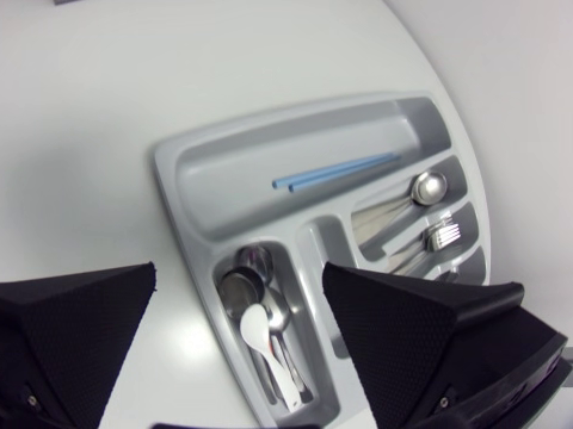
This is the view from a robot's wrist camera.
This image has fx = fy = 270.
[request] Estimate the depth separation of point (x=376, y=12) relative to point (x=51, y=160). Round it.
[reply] roughly 0.26 m
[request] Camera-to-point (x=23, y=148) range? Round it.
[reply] roughly 0.14 m
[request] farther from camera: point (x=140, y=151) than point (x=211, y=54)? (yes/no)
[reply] no
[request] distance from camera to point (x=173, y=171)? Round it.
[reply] roughly 0.18 m
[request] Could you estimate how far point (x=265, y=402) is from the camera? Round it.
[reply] roughly 0.18 m
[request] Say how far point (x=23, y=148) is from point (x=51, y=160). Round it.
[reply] roughly 0.04 m
